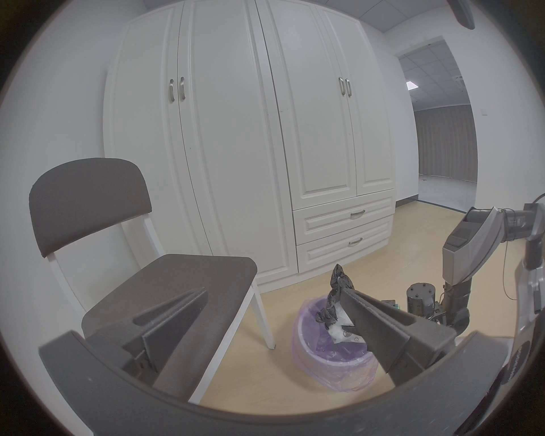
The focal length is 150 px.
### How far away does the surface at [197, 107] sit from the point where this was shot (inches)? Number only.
18

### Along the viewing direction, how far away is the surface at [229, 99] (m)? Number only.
0.47

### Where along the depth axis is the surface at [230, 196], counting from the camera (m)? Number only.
0.59

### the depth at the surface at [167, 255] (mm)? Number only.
422

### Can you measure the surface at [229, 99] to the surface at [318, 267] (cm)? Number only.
96

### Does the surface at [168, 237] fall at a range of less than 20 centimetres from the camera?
no

